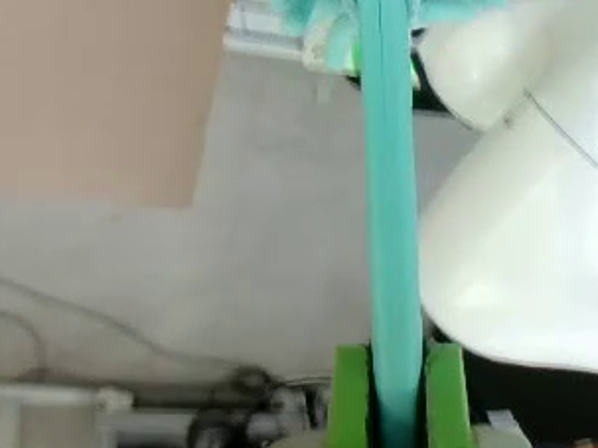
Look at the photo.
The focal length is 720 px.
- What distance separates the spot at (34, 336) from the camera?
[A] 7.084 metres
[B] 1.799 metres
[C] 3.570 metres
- B
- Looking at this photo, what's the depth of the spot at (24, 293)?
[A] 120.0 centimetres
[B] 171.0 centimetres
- B
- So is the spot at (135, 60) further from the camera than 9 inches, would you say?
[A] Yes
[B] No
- A
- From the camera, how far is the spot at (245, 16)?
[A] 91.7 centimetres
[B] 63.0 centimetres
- B
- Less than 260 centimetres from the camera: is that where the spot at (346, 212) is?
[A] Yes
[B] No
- A
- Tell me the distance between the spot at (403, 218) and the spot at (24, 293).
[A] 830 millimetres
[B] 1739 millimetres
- B
